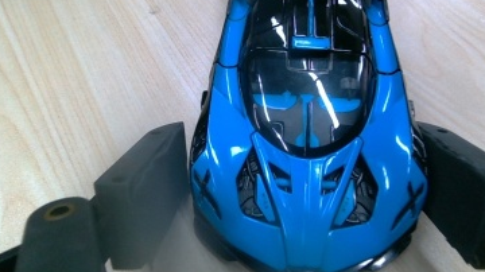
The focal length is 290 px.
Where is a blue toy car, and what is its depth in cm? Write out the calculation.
Position in the image: (309, 179)
Endpoints: (198, 121), (412, 121)
Size in the image = 412 − 198 = 214 px
Actual size ≈ 5.7 cm
Depth = focal length × actual size / size in the image = 290 × 5.7 / 214 = 7.7 cm
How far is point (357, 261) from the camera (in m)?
0.08
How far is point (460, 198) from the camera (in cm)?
6.7
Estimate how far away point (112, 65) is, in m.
0.13
